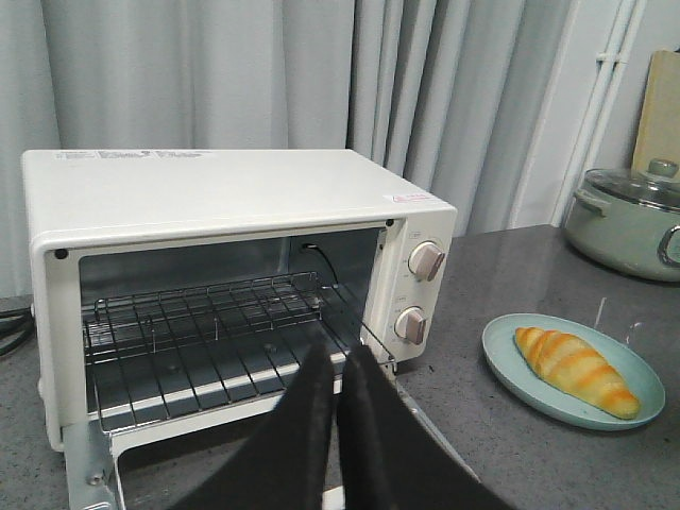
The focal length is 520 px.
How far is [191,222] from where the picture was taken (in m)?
0.385

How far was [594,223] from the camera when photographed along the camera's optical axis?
93.7cm

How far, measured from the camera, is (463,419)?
0.530 metres

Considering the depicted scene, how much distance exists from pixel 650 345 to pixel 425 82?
500 mm

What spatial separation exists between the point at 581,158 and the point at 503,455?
2.506 feet

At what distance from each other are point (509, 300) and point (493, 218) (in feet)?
1.031

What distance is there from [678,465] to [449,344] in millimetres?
252

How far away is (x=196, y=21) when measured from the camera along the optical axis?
0.620 metres

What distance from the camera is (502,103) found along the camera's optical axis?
3.133 feet

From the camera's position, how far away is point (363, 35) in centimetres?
73.1

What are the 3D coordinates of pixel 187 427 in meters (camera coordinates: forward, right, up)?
(0.422, -0.122, -0.155)

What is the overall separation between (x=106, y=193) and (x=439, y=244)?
29.3 centimetres

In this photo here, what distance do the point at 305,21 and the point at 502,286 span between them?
482 mm

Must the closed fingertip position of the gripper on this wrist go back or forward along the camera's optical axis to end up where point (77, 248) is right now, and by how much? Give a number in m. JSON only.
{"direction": "forward", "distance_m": 0.233}

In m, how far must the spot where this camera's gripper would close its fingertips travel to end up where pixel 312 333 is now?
0.459

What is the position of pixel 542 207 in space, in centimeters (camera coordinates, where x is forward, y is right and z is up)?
(110.1, 42.2, 5.4)

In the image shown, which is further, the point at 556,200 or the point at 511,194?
the point at 556,200

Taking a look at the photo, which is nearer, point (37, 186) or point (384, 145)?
point (37, 186)

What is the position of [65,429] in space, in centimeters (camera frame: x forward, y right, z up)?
(39.8, -20.7, -14.8)

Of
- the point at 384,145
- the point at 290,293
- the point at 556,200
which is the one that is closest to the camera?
the point at 290,293

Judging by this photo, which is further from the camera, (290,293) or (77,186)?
(290,293)

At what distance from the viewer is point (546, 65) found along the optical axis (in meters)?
0.944

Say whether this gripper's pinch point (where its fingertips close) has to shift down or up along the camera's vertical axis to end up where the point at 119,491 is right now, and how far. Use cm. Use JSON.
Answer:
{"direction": "down", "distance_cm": 14.3}

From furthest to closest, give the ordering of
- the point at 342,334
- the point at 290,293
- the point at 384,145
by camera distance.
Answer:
the point at 384,145, the point at 290,293, the point at 342,334

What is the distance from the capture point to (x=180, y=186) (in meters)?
0.451

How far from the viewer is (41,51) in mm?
540

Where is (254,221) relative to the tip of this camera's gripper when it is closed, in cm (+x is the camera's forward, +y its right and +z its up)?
(28.6, -6.6, 4.2)
